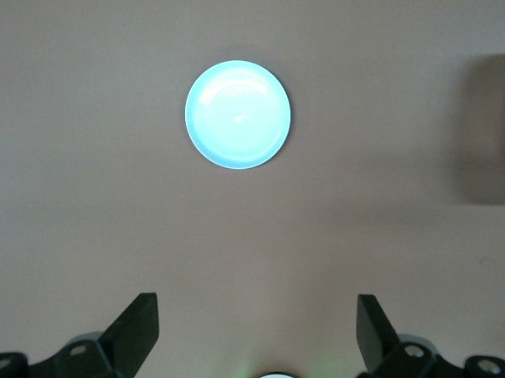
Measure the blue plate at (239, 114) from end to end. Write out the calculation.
Actual size ≈ 18.7 cm
Edges: (237, 60), (237, 169)
Size in pixels = 169 - 60 = 109 px
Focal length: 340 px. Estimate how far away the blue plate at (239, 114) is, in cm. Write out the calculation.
Distance from the camera = focal length · actual size / size in pixels = 340 · 18.7 / 109 = 58.3 cm
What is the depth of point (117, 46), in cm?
59.4
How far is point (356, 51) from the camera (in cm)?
56.8
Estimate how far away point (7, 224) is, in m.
0.683
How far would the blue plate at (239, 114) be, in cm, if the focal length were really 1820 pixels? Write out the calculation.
Distance from the camera = focal length · actual size / size in pixels = 1820 · 18.7 / 109 = 312.2 cm
